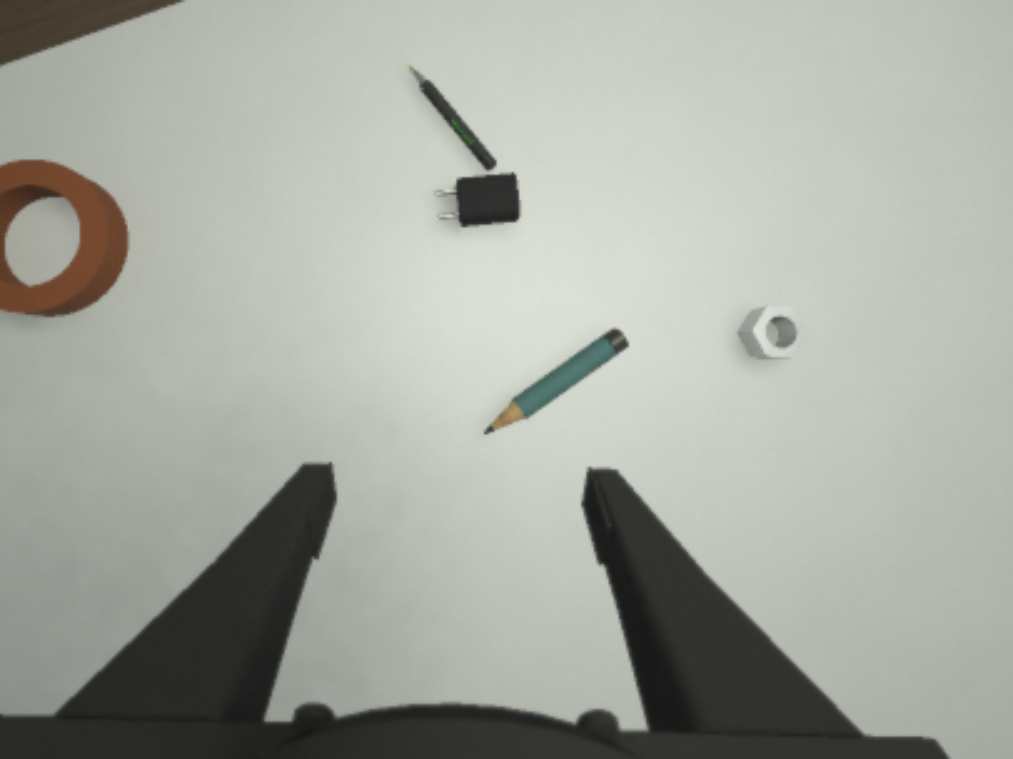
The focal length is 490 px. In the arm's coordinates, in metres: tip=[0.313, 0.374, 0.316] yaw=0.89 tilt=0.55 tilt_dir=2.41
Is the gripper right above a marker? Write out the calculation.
Marker: at (562, 378)
Spot straight below the gripper: (449, 410)
Offset right in the picture ≈ 0.085 m
Offset up in the picture ≈ 0.027 m
Picture right, in the arm's axes = (cos(yaw), sin(yaw)) = (cos(0.89), sin(0.89)) = (0.629, 0.777)
Picture up, in the arm's axes = (-sin(yaw), cos(yaw)) = (-0.777, 0.629)
Move = offset right × picture right + offset up × picture up = 0.085 × (0.629, 0.777) + 0.027 × (-0.777, 0.629) = (0.032, 0.083) m
New position = tip + move = (0.313, 0.374) + (0.032, 0.083) = (0.345, 0.457) m
Length of the move = √(0.032² + 0.083²) = 0.089 m
Lined up (within 0.02 m)? 0.089 ≥ 0.02, so no
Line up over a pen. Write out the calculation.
Pen: at (455, 121)
Spot straight below the gripper: (449, 410)
Offset right in the picture ≈ 0.000 m
Offset up in the picture ≈ 0.230 m
Picture right, in the arm's axes = (cos(yaw), sin(yaw)) = (cos(0.89), sin(0.89)) = (0.629, 0.777)
Picture up, in the arm's axes = (-sin(yaw), cos(yaw)) = (-0.777, 0.629)
Move = offset right × picture right + offset up × picture up = 0.000 × (0.629, 0.777) + 0.230 × (-0.777, 0.629) = (-0.179, 0.145) m
New position = tip + move = (0.313, 0.374) + (-0.179, 0.145) = (0.134, 0.519) m
Length of the move = √((-0.179)² + 0.145²) = 0.230 m
Lined up before the move (within 0.02 m)? 0.230 ≥ 0.02, so no
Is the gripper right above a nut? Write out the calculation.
Nut: at (784, 328)
Spot straight below the gripper: (449, 410)
Offset right in the picture ≈ 0.263 m
Offset up in the picture ≈ 0.070 m
Picture right, in the arm's axes = (cos(yaw), sin(yaw)) = (cos(0.89), sin(0.89)) = (0.629, 0.777)
Picture up, in the arm's axes = (-sin(yaw), cos(yaw)) = (-0.777, 0.629)
Move = offset right × picture right + offset up × picture up = 0.263 × (0.629, 0.777) + 0.070 × (-0.777, 0.629) = (0.111, 0.248) m
New position = tip + move = (0.313, 0.374) + (0.111, 0.248) = (0.424, 0.622) m
Length of the move = √(0.111² + 0.248²) = 0.272 m
Lined up (within 0.02 m)? 0.272 ≥ 0.02, so no
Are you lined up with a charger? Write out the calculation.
Charger: at (485, 200)
Spot straight below the gripper: (449, 410)
Offset right in the picture ≈ 0.024 m
Offset up in the picture ≈ 0.161 m
Picture right, in the arm's axes = (cos(yaw), sin(yaw)) = (cos(0.89), sin(0.89)) = (0.629, 0.777)
Picture up, in the arm's axes = (-sin(yaw), cos(yaw)) = (-0.777, 0.629)
Move = offset right × picture right + offset up × picture up = 0.024 × (0.629, 0.777) + 0.161 × (-0.777, 0.629) = (-0.110, 0.120) m
New position = tip + move = (0.313, 0.374) + (-0.110, 0.120) = (0.203, 0.494) m
Length of the move = √((-0.110)² + 0.120²) = 0.163 m
Lined up (within 0.02 m)? 0.163 ≥ 0.02, so no
